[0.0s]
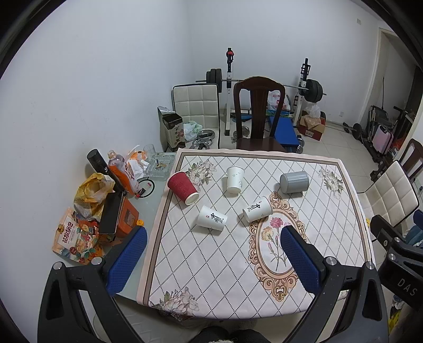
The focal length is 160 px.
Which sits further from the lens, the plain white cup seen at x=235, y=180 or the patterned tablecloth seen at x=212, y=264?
the plain white cup
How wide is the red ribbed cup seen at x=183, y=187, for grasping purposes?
around 7.3 cm
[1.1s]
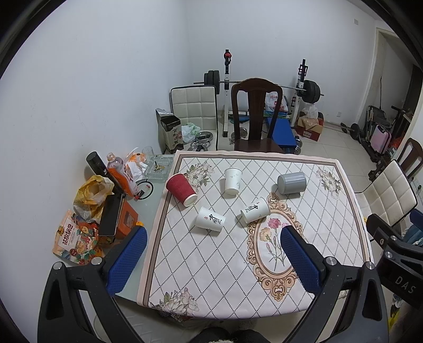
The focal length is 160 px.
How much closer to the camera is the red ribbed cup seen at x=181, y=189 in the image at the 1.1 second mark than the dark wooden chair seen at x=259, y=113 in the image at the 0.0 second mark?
61.0 cm
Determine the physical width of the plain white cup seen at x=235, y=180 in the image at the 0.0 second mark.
around 5.8 cm
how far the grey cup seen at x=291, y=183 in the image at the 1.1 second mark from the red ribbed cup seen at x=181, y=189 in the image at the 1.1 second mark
around 40.3 cm
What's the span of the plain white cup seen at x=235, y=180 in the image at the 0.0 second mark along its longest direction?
around 10.5 cm
